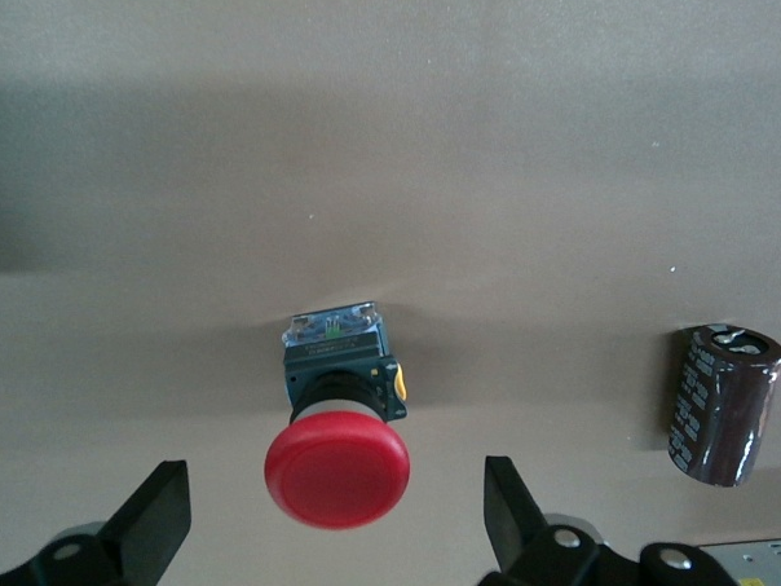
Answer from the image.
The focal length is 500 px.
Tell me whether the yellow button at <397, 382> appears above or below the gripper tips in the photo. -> above
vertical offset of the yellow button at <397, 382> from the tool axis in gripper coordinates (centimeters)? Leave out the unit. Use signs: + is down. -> -2.8
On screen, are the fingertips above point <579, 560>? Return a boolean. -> true
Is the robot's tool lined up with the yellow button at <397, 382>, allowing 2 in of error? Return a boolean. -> true
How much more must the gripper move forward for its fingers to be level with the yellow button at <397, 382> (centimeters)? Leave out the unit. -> 0.5
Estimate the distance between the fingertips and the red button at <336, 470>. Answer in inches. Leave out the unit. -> 1.4
